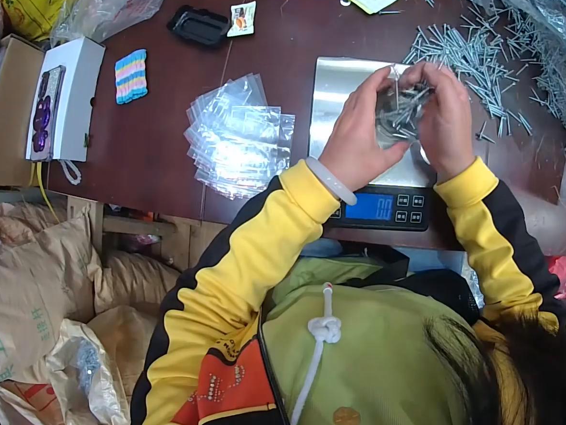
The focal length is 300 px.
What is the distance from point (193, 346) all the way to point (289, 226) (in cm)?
15.3

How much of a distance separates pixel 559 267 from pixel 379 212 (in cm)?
67.5

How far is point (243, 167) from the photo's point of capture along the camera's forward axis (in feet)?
1.32

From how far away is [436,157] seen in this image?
0.853 ft

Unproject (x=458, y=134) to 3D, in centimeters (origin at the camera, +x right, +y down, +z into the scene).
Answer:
(15.5, -7.0, 22.4)

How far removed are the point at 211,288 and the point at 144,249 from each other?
30.80 inches

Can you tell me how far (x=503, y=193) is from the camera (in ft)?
0.80

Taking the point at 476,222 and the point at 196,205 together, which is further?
the point at 196,205

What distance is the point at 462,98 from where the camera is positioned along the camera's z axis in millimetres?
224

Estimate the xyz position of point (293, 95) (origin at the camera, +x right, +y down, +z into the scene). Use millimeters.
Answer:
(10, -161, 388)

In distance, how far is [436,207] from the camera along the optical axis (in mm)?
361

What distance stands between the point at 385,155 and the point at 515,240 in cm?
17.3

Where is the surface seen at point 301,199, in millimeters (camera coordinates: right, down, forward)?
(18, -13, 283)

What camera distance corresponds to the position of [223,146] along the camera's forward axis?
1.335 feet

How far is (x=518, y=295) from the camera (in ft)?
0.79

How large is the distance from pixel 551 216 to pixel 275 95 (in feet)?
1.59

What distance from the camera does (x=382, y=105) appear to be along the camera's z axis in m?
0.33

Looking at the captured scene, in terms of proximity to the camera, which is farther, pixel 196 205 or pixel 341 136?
pixel 196 205

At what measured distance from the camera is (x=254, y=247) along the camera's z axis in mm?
293

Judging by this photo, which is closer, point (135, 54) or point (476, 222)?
point (476, 222)

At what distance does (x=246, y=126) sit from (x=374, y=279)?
0.898ft
